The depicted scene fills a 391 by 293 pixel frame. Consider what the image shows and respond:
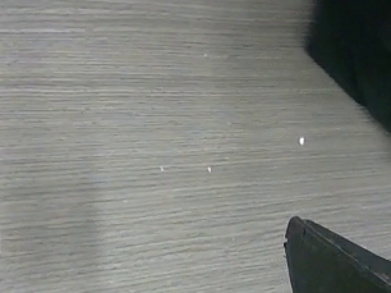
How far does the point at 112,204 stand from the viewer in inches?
11.88

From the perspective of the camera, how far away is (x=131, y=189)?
0.308 metres

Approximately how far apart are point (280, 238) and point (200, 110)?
106mm

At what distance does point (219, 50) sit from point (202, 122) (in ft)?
0.173

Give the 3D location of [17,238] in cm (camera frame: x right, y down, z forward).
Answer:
(-10.1, 5.2, 27.3)

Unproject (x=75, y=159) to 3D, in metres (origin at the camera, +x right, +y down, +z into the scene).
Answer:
(-0.072, 0.008, 0.295)

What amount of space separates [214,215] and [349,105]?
0.481 feet

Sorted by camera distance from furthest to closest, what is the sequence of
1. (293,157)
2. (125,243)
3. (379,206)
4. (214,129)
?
1. (379,206)
2. (293,157)
3. (214,129)
4. (125,243)

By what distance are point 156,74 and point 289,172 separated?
11.9 centimetres

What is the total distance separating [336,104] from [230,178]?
11.1cm

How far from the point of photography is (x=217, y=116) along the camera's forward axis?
0.344 m

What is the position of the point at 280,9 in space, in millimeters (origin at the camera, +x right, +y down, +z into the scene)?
(62, -100, 380)

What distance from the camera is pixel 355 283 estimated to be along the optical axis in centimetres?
10.4

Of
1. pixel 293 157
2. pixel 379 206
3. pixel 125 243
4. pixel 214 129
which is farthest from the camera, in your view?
pixel 379 206

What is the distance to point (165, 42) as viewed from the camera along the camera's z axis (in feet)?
1.093

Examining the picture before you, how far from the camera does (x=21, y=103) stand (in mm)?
285

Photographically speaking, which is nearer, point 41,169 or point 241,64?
point 41,169

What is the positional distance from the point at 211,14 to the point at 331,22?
10.3 centimetres

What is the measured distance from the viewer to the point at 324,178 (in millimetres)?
379

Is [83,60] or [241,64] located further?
[241,64]

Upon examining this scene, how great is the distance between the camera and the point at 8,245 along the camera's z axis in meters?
0.271

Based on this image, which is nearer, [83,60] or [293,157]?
[83,60]

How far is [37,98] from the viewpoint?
0.289 meters
